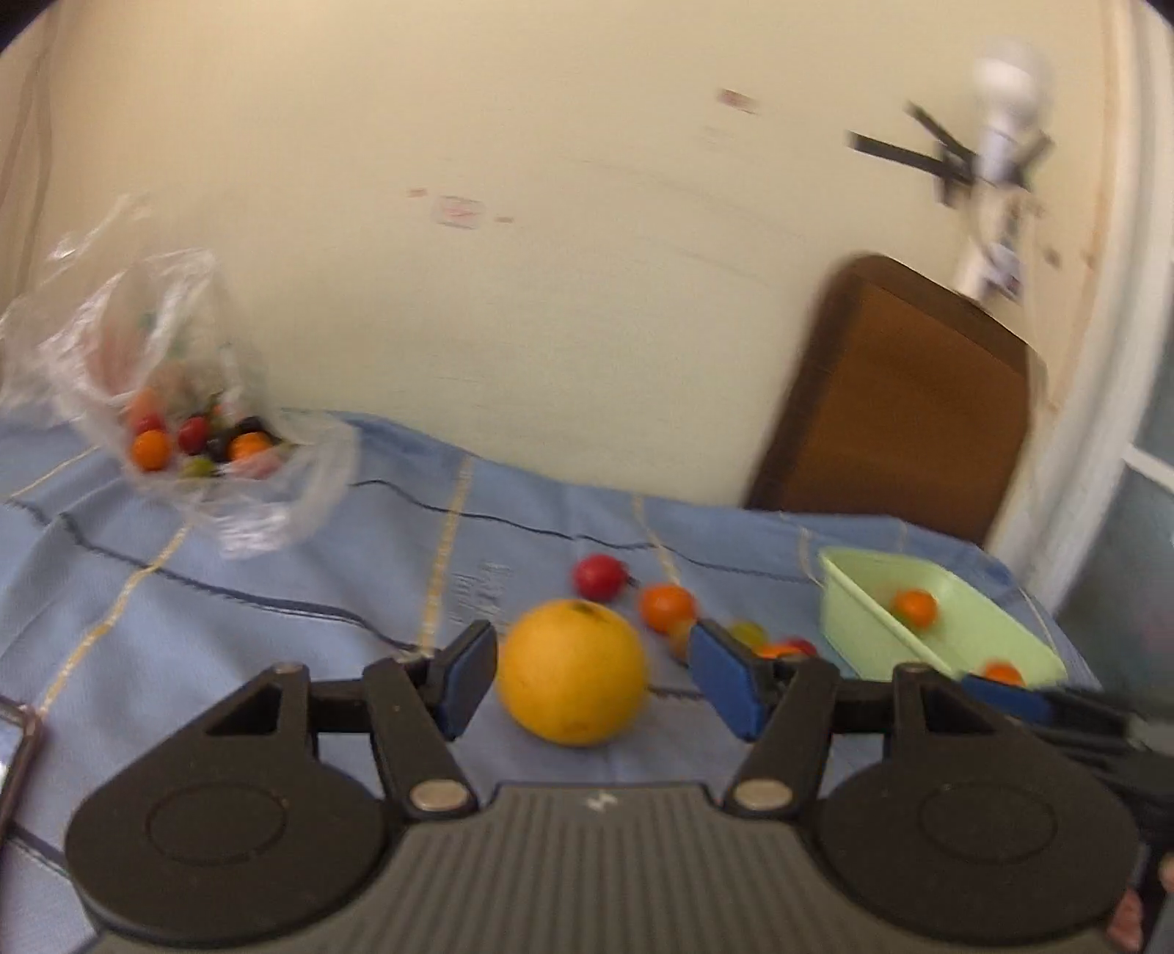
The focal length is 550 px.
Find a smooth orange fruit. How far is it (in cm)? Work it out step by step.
Location: (666, 604)
Edges: (643, 618), (690, 593)
Size in the image = sqrt((690 - 643)^2 + (618 - 593)^2) = 53 px
True size: about 3.1 cm
Distance = focal length * true size / size in the image = 550 * 3.1 / 53 = 32.2 cm
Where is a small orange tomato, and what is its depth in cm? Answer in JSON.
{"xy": [152, 448], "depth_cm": 29.3}
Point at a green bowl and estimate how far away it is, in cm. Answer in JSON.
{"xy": [972, 634], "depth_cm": 38.0}
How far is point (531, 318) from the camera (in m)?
0.447
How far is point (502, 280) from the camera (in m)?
0.430
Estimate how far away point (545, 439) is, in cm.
49.8
